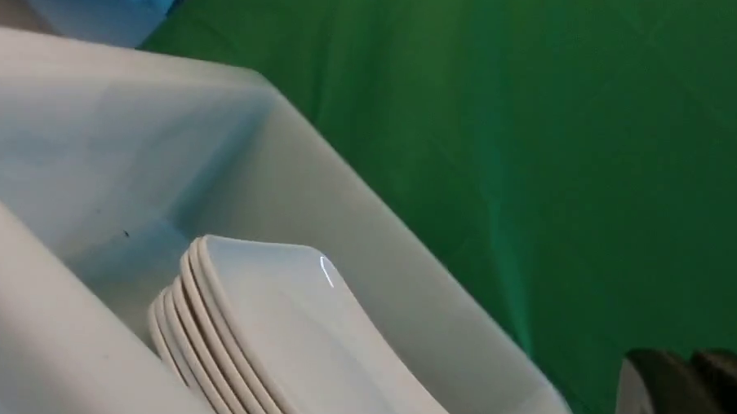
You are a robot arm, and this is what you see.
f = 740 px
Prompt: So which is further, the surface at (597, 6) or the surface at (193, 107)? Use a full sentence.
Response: Between the surface at (597, 6) and the surface at (193, 107), the one lying at greater depth is the surface at (597, 6).

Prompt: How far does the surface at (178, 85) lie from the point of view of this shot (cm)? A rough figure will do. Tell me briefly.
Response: The depth of the surface at (178, 85) is 41 cm.

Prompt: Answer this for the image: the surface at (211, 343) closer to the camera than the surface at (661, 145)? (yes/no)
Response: yes

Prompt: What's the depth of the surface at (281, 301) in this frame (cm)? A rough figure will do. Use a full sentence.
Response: The z-distance from the camera to the surface at (281, 301) is 50 cm.

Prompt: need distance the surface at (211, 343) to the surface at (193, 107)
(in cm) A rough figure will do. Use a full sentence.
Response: Taking depth into account, the surface at (211, 343) and the surface at (193, 107) are 15 cm apart.

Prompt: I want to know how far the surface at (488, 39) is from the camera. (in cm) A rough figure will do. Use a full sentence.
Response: Relative to the camera, the surface at (488, 39) sits at a depth of 65 cm.

